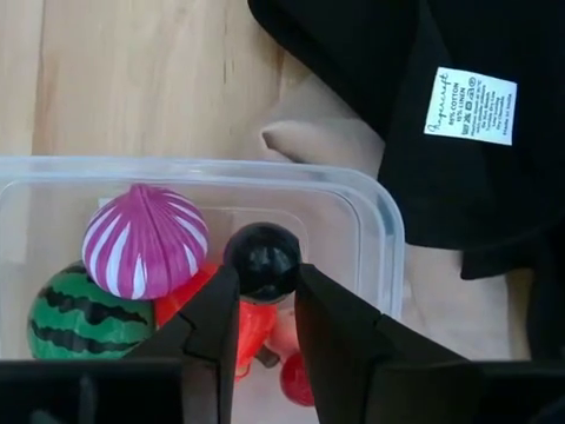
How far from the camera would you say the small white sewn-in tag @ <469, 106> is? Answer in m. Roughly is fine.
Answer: 0.14 m, roughly.
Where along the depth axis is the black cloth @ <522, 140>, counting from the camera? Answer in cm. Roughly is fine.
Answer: The camera is 15 cm from the black cloth @ <522, 140>.
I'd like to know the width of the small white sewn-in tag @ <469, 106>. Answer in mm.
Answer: 24 mm or so.
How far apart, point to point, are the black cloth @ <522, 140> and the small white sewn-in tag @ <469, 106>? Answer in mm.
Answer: Somewhere around 29 mm.
